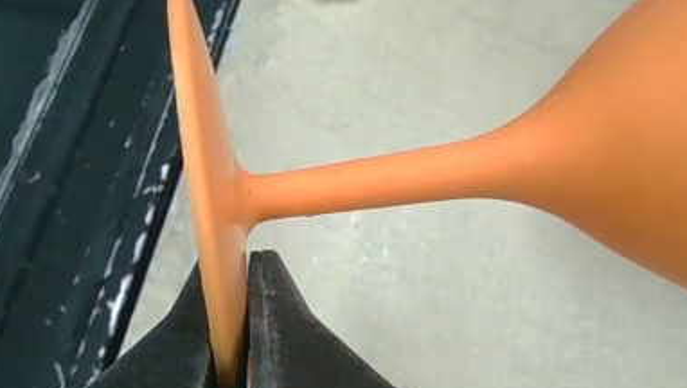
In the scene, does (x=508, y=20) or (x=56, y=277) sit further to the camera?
(x=508, y=20)

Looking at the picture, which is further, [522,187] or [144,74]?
[144,74]

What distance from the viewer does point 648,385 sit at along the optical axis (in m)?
0.319

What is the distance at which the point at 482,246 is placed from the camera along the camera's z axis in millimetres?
336

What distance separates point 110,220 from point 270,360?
0.234 metres

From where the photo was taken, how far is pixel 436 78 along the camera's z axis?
37.4 centimetres

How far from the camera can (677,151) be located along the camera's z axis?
12.1 centimetres

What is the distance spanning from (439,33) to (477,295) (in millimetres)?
135

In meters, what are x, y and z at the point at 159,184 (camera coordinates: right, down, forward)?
(-0.078, -0.004, 0.320)

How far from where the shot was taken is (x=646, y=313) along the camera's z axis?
33.4 cm

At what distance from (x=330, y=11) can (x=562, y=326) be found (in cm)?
18.0

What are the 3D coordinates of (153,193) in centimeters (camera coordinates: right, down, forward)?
(-7.9, 0.0, 31.7)

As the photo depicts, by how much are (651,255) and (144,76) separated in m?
0.261

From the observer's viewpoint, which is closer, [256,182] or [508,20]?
[256,182]

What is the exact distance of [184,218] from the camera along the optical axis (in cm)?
31.8

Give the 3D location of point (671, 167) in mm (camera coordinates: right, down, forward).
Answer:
(48, -4, 122)

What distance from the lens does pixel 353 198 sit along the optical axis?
0.426 ft

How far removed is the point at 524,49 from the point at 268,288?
0.302 metres

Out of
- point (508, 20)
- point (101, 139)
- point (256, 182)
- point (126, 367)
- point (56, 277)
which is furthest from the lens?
point (508, 20)

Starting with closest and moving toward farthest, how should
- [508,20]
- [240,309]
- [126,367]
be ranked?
[126,367] → [240,309] → [508,20]

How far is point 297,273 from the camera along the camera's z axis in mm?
315

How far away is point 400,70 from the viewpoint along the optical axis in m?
0.373
